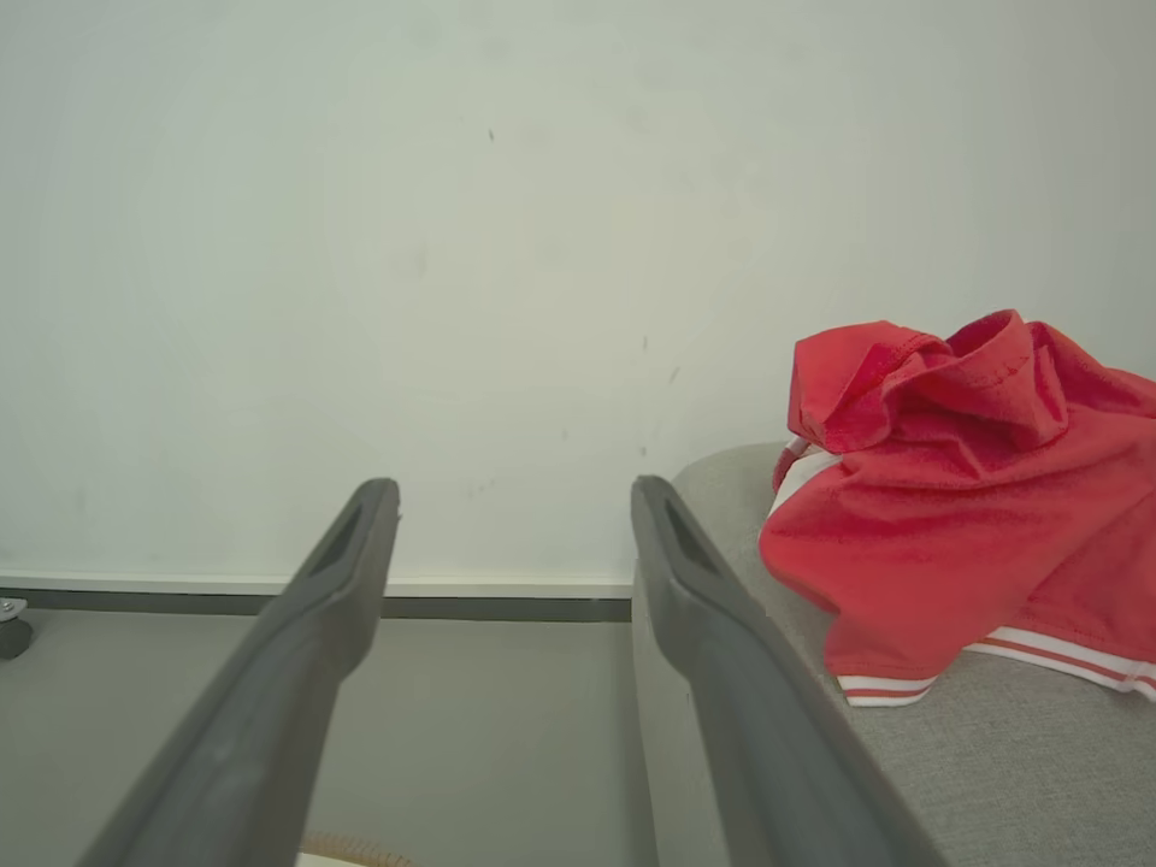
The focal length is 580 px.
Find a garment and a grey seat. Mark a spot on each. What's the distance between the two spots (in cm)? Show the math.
Garment: at (986, 525), depth ≈ 26.1 cm
Grey seat: at (1050, 772), depth ≈ 22.0 cm
Gap across the image ≈ 9.5 cm
Depth gap = 26.1 - 22.0 = 4.1 cm
Straight-line distance = sqrt(gap across the image^2 + depth gap^2) = sqrt(9.5^2 + 4.1^2) = 10.3 cm
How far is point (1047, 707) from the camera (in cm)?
24.4
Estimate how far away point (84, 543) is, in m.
0.808
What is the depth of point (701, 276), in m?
0.583
